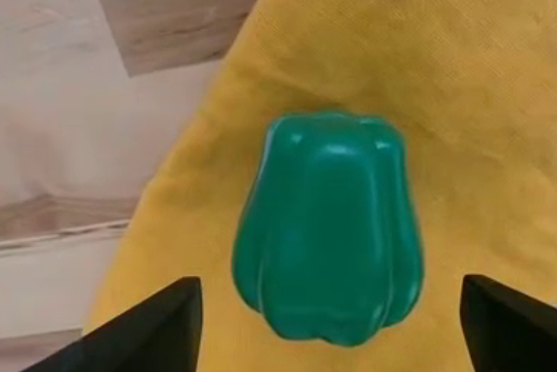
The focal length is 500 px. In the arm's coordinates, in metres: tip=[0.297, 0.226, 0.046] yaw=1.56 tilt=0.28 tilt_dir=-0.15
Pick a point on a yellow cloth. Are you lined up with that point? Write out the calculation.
Yellow cloth: at (528, 73)
Spot straight below the gripper: (337, 293)
Error right in the picture ≈ 0.045 m
Error up in the picture ≈ 0.036 m
Picture right, in the arm's axes = (cos(yaw), sin(yaw)) = (cos(1.56), sin(1.56)) = (0.011, 1.000)
Picture up, in the arm's axes = (-sin(yaw), cos(yaw)) = (-1.000, 0.011)
Move = error right * picture right + error up * picture up = 0.045 * (0.011, 1.000) + 0.036 * (-1.000, 0.011) = (-0.036, 0.045) m
Target = tip + move = (0.297, 0.226) + (-0.036, 0.045) = (0.261, 0.271) m
Distance to move = sqrt((-0.036)^2 + 0.045^2) = 0.058 m
Lined up (within 0.02 m)? 0.058 >= 0.02, so no
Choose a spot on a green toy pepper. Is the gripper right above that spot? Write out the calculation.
Green toy pepper: at (330, 229)
Spot straight below the gripper: (337, 293)
Error right in the picture ≈ -0.002 m
Error up in the picture ≈ 0.012 m
Picture right, in the arm's axes = (cos(yaw), sin(yaw)) = (cos(1.56), sin(1.56)) = (0.011, 1.000)
Picture up, in the arm's axes = (-sin(yaw), cos(yaw)) = (-1.000, 0.011)
Move = error right * picture right + error up * picture up = -0.002 * (0.011, 1.000) + 0.012 * (-1.000, 0.011) = (-0.012, -0.002) m
Target = tip + move = (0.297, 0.226) + (-0.012, -0.002) = (0.285, 0.224) m
Distance to move = sqrt((-0.012)^2 + (-0.002)^2) = 0.012 m
Lined up (within 0.02 m)? 0.012 < 0.02, so yes
